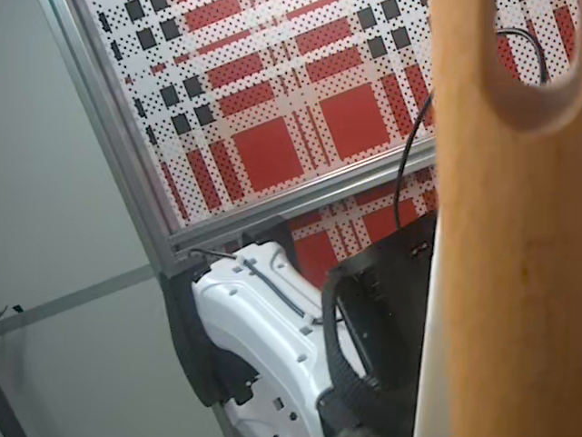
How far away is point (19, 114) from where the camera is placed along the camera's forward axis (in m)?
0.91

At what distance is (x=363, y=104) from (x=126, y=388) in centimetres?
49.3

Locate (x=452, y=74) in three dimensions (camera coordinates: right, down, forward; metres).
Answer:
(0.016, -0.013, 0.059)

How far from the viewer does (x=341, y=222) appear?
2.630ft

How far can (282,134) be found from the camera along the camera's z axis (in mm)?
791

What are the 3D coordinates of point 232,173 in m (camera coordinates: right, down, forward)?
(-0.062, -0.056, 0.825)

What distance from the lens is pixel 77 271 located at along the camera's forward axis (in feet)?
3.11

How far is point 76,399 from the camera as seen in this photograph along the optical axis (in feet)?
3.29

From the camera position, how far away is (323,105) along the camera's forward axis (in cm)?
76.4

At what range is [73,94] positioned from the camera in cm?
87.9

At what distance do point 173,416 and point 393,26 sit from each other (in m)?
0.58

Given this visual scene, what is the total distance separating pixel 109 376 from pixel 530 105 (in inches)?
38.27

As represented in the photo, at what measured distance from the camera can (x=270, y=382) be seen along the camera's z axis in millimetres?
476

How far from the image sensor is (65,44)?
2.719ft

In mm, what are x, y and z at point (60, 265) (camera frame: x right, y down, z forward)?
(-274, 48, 953)

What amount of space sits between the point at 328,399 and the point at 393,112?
1.501 feet
